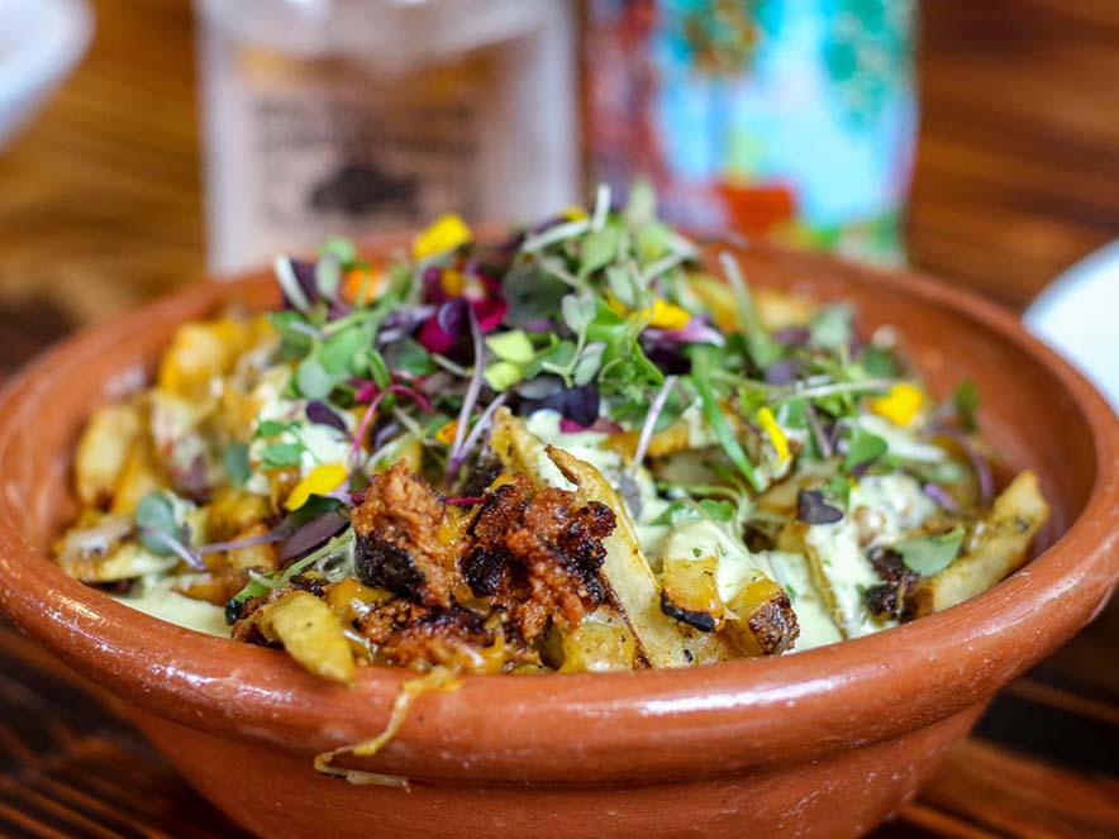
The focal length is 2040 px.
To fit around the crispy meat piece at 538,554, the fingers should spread 2.7 cm.
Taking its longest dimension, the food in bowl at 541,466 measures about 18.8 cm.
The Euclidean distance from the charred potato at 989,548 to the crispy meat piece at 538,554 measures 9.7 cm.
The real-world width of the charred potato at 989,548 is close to 1.1 cm.
